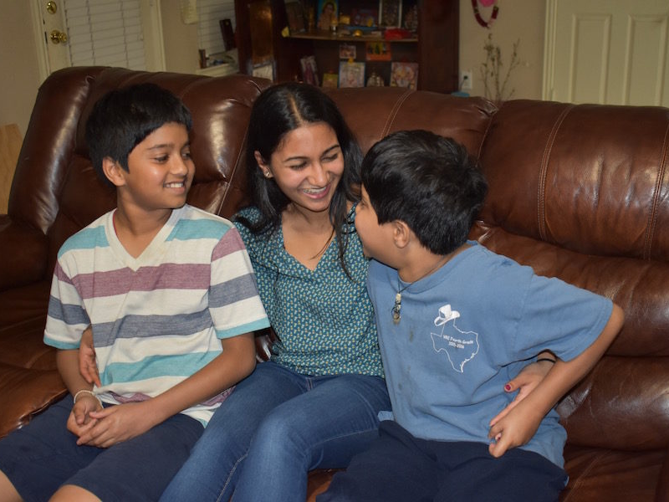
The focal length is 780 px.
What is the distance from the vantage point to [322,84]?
5187mm

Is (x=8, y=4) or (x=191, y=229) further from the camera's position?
(x=8, y=4)

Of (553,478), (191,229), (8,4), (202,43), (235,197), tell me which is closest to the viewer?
(553,478)

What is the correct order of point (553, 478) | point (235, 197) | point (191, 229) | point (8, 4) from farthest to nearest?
point (8, 4) > point (235, 197) > point (191, 229) > point (553, 478)

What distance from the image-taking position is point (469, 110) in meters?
2.01

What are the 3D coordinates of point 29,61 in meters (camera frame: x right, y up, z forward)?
(-1.66, 1.03, 4.28)

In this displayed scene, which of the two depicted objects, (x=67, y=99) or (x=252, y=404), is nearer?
(x=252, y=404)

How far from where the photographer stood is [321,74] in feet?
17.1

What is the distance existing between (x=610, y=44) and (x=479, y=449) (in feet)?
10.4

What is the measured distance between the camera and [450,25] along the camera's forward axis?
451 centimetres

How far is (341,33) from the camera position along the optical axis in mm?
4781

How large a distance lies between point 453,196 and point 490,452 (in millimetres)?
498

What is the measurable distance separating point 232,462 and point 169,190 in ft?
1.97

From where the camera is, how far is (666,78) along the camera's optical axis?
3927mm

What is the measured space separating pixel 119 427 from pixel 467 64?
355cm

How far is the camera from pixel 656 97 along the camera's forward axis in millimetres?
3992

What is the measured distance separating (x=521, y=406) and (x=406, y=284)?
0.33 meters

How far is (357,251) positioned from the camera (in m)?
1.81

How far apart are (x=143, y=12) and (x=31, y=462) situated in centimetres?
379

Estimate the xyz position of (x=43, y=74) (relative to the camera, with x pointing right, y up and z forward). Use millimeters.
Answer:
(-1595, 968, 4288)

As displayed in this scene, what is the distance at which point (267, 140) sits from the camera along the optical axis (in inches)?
70.1

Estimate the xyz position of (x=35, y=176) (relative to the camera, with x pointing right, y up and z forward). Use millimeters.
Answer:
(-1000, 250, 2620)

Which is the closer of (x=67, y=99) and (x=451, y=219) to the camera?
(x=451, y=219)
